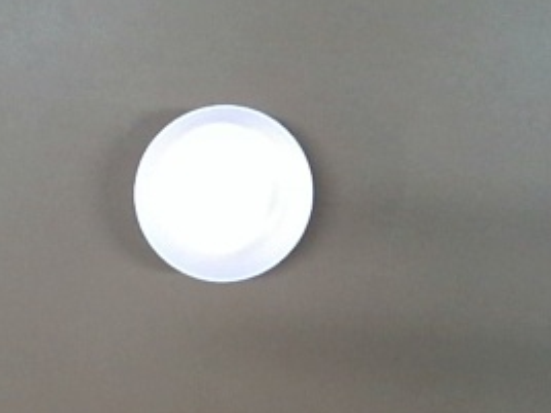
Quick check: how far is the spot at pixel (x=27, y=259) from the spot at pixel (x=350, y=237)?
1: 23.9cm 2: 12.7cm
1
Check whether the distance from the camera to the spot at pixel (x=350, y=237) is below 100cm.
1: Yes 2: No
1
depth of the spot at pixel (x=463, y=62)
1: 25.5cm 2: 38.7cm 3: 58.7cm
3
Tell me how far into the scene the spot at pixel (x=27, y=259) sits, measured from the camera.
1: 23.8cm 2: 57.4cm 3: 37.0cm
2
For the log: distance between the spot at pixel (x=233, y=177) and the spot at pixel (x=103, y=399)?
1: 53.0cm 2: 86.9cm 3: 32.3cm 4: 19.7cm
4
